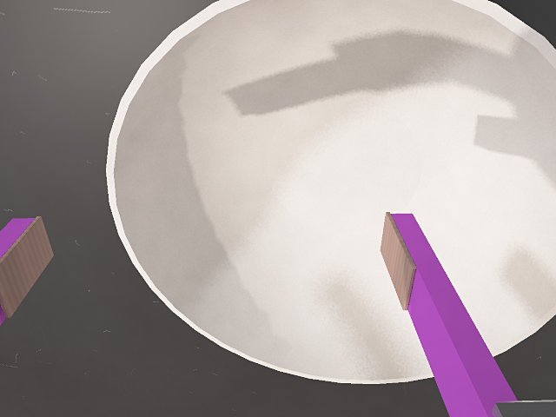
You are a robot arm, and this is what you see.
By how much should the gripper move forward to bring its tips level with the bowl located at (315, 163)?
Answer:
76 mm.
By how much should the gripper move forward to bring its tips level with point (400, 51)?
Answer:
57 mm.
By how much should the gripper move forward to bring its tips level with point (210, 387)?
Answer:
111 mm.
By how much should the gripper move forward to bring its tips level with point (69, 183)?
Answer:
110 mm.
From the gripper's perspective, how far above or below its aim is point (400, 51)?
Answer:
Up 43 mm.
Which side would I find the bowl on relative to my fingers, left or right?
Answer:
Right.
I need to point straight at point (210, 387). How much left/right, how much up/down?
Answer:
Left 31 mm / down 217 mm.
